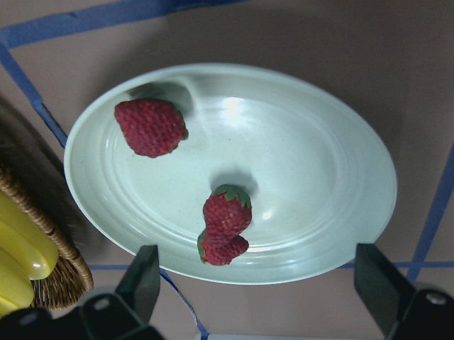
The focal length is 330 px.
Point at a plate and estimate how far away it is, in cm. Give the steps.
Pixel: (270, 134)
Opposite edges: (64, 159), (396, 187)
Apparent span = √((396 − 64)² + (187 − 159)²) = 333 px
Real span ≈ 18.4 cm
Depth = focal length × real span ÷ apparent span = 330 × 18.4 ÷ 333 = 18.2 cm
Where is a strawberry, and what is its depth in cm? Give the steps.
Pixel: (152, 124)
Opposite edges: (139, 99), (165, 153)
Apparent span = √((165 − 139)² + (153 − 99)²) = 60 px
Real span ≈ 3.0 cm
Depth = focal length × real span ÷ apparent span = 330 × 3.0 ÷ 60 = 16.5 cm
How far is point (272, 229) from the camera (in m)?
0.249
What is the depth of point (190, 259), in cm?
27.6
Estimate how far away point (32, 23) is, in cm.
15.7
